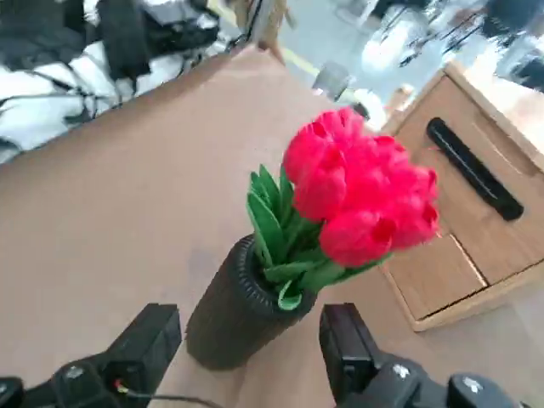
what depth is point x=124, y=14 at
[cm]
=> Approximately 70 centimeters
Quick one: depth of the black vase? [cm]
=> Approximately 30 centimeters
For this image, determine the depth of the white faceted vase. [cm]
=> White faceted vase not visible
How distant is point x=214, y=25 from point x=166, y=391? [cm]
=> Approximately 89 centimeters
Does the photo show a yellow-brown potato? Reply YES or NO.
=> NO
